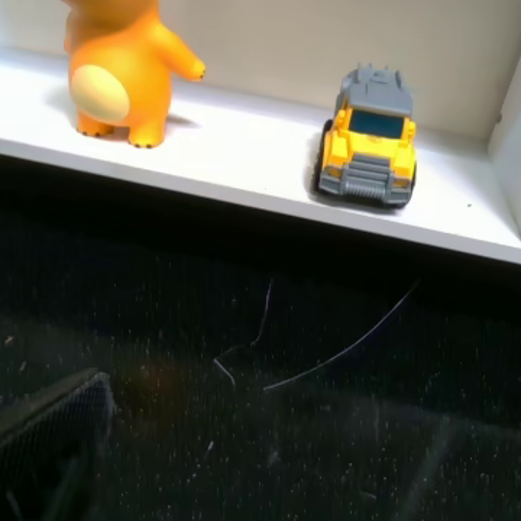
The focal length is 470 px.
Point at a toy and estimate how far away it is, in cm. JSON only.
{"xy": [126, 51], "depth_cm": 29.1}
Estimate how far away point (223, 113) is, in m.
0.40
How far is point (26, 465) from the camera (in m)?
0.07
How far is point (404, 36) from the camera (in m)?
0.41
